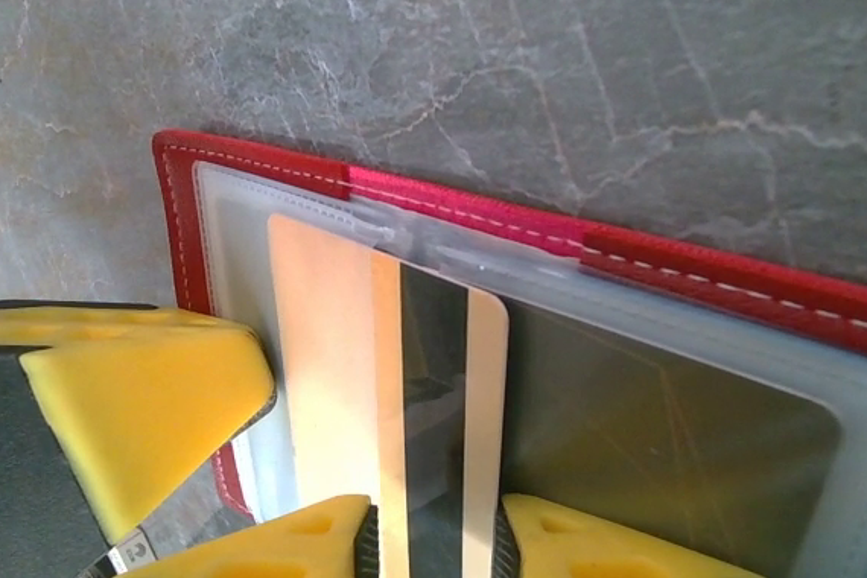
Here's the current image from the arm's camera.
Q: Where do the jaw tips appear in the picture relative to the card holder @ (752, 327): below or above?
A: below
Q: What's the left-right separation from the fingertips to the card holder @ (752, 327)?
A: right by 3.3 cm
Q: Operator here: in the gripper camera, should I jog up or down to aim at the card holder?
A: up
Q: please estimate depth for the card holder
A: 6.1 cm
